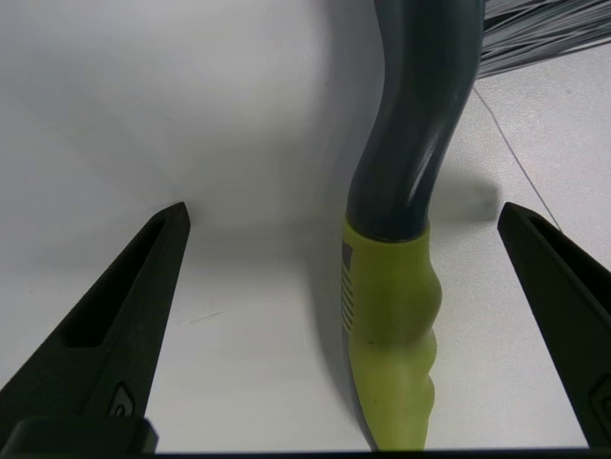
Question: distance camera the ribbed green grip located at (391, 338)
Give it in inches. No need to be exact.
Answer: 4 inches from the camera.

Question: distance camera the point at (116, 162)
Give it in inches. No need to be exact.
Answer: 5 inches from the camera.

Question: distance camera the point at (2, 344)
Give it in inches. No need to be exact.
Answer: 6 inches from the camera.

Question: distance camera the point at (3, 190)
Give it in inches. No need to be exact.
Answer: 5 inches from the camera.

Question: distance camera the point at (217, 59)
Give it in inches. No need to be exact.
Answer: 4 inches from the camera.

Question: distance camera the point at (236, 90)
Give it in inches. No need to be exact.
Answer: 4 inches from the camera.

